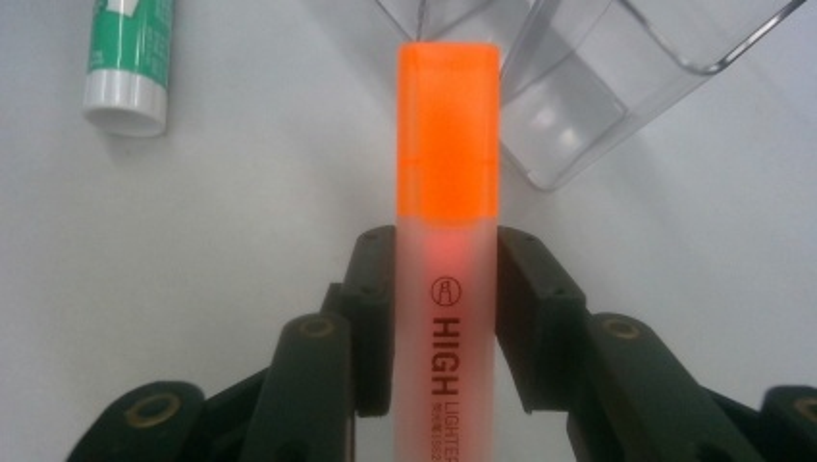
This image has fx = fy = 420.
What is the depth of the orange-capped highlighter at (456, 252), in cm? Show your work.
True span ~ 1.9 cm
Endpoints: (397, 251), (496, 253)
Span in the image = sqrt((496 - 397)**2 + (253 - 251)**2) = 99 px
Distance = focal length * true span / span in the image = 420 * 1.9 / 99 = 8.1 cm
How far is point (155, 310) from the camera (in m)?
0.152
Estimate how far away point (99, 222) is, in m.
0.157
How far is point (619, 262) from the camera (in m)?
0.170
